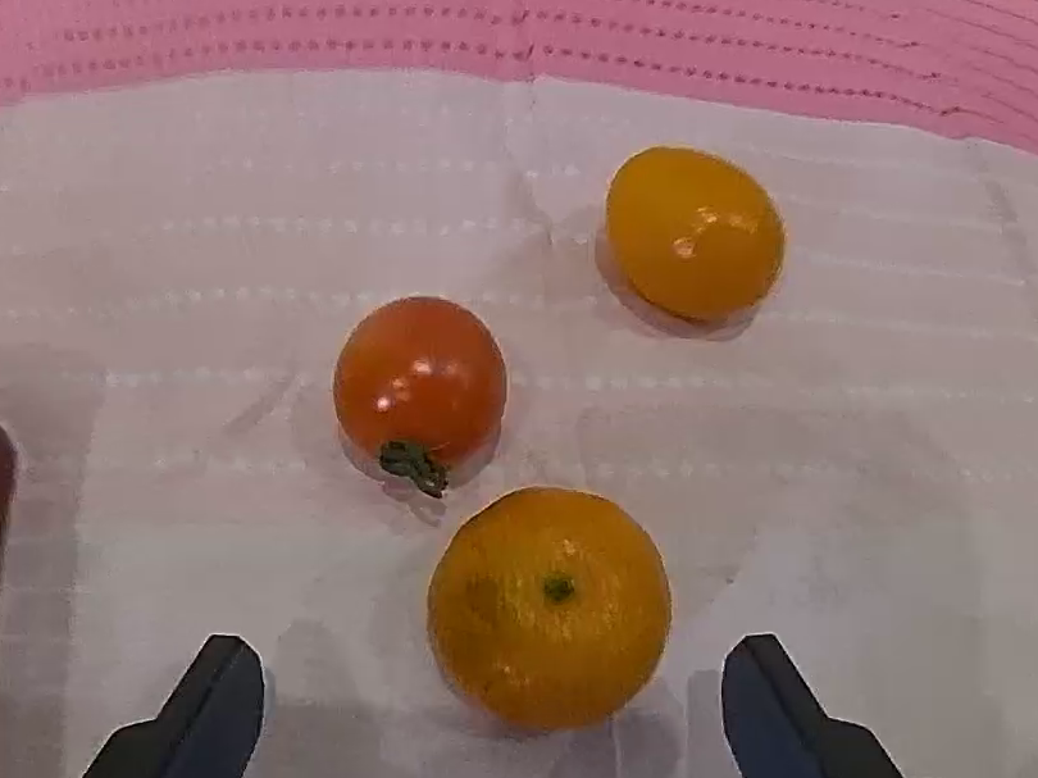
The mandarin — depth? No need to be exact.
Maybe 0.11 m.

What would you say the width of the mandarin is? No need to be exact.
0.04 m, roughly.

